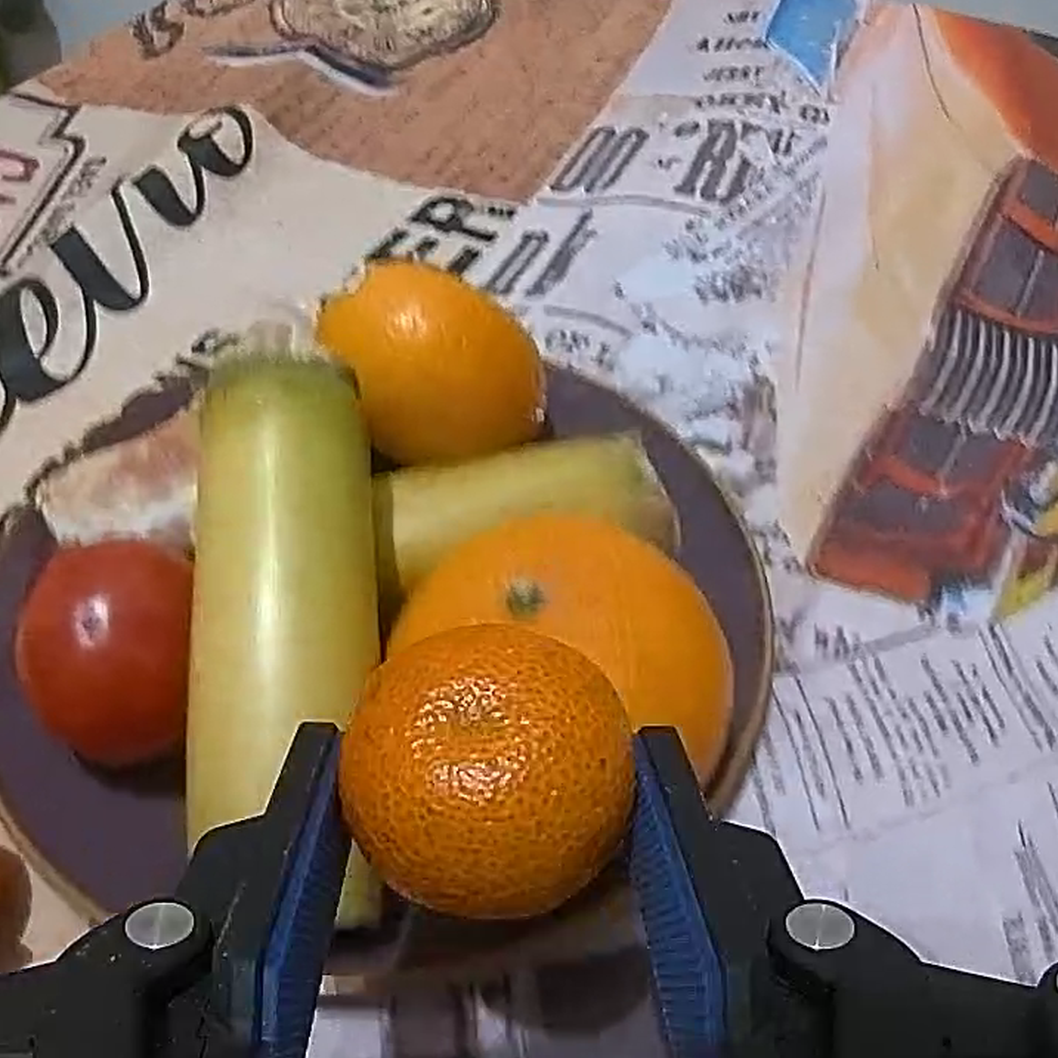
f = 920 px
Pushing the small orange at pixel <485, 743> in a straight line until it touches the long yellow-green fruit at pixel <287, 630>: which way does the small orange at pixel <485, 743> travel in the camera's view, left or right?
Left.
Towing the small orange at pixel <485, 743> and the long yellow-green fruit at pixel <287, 630> away from the lens together, is the long yellow-green fruit at pixel <287, 630> the trailing one?
No.
Suppose the long yellow-green fruit at pixel <287, 630> and the small orange at pixel <485, 743> traded spots. Would the long yellow-green fruit at pixel <287, 630> then be nearer the camera than the small orange at pixel <485, 743>?
Yes.
Which should a helper touch first if told to work through the objects from left to right in this photo, the long yellow-green fruit at pixel <287, 630> or the small orange at pixel <485, 743>?
The long yellow-green fruit.
